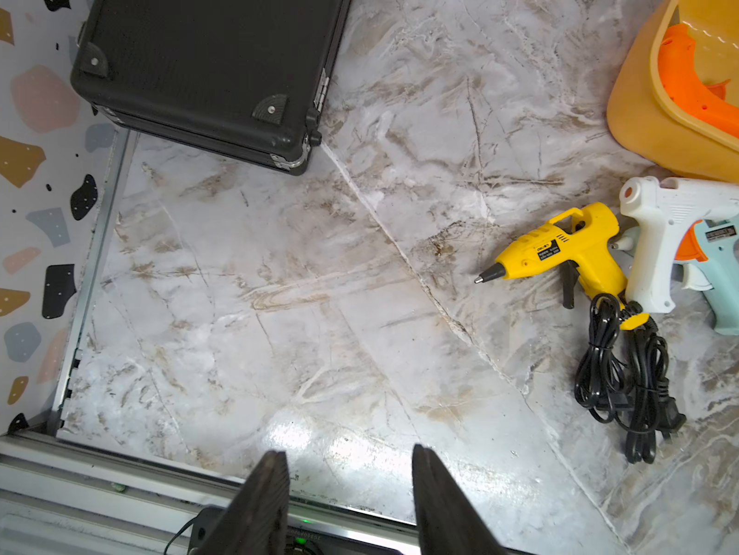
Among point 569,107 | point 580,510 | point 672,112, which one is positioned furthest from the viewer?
point 569,107

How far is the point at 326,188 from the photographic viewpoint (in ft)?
1.040

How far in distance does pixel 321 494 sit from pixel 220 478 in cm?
9.8

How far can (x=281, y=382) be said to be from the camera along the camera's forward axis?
0.295 meters

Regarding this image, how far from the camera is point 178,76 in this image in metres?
0.259

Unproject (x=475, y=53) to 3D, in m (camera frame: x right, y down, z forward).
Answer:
(0.109, -0.216, 0.337)

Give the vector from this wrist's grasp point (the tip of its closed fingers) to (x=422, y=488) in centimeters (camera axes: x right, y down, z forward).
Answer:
(1.9, -0.3, -1.4)

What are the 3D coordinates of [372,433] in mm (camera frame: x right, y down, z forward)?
(3, 139, 292)

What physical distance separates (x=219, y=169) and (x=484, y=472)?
0.381 m

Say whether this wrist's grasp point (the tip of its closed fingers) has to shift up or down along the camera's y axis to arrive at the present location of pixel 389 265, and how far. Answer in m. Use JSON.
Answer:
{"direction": "up", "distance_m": 0.064}

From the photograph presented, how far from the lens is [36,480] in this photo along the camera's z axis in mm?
275

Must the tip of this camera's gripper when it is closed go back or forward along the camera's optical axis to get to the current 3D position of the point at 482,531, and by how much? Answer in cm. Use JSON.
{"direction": "back", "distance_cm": 3.1}

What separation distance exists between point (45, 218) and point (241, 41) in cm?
25.7

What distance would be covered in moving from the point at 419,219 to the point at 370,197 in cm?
5.3

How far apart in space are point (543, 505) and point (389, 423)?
0.158 metres

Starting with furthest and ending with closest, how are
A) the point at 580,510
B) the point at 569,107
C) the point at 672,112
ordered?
the point at 569,107 → the point at 580,510 → the point at 672,112

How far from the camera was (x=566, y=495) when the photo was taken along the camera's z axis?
0.292 meters

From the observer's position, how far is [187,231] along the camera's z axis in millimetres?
307

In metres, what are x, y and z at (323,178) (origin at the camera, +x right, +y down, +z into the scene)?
(-0.048, -0.093, 0.318)

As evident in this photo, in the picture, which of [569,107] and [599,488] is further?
[569,107]

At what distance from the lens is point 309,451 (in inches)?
11.35

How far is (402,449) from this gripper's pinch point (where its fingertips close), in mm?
225

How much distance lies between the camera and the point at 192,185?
312 millimetres

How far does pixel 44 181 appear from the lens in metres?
0.292

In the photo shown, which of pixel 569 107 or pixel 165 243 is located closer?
pixel 165 243

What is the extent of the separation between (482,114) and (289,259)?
0.792 ft
